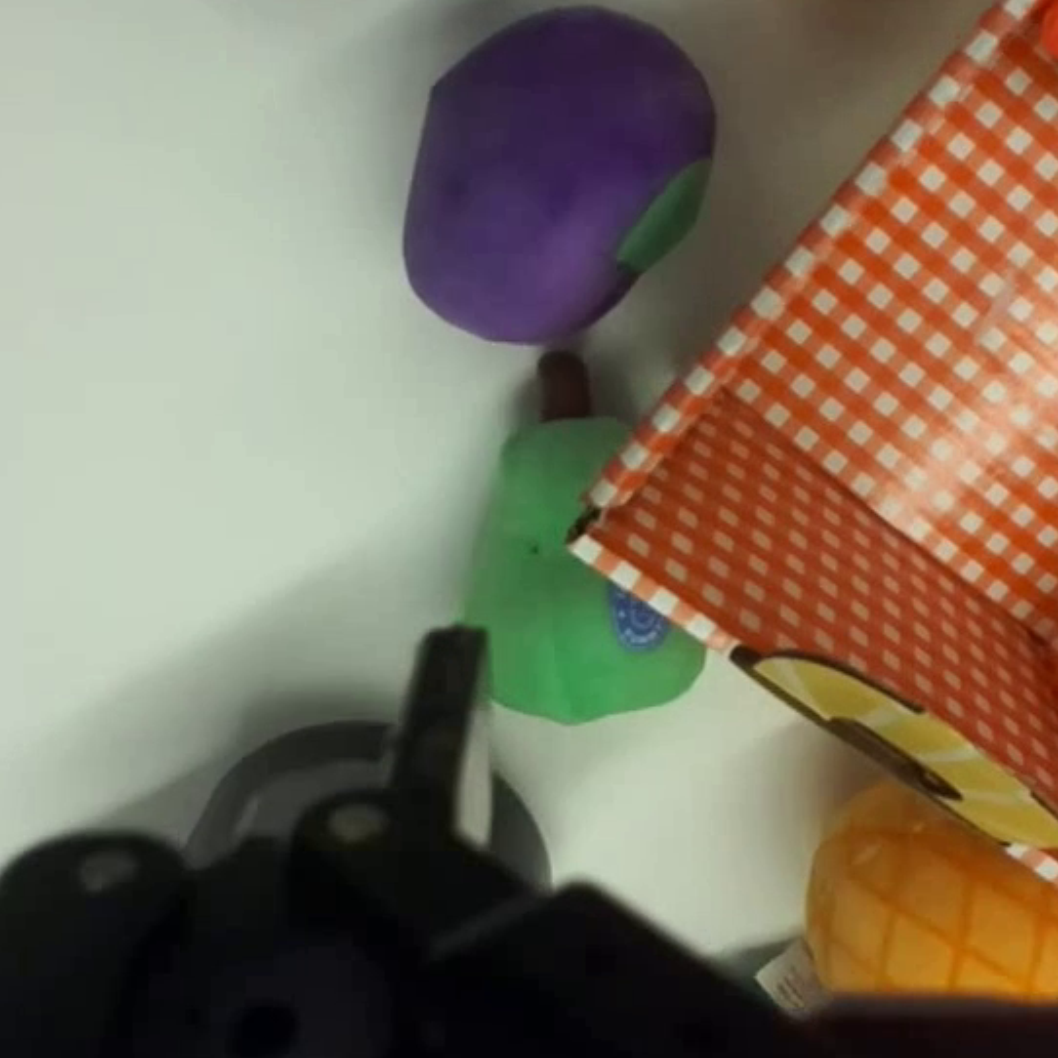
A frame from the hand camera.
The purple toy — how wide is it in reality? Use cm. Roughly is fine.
7 centimeters.
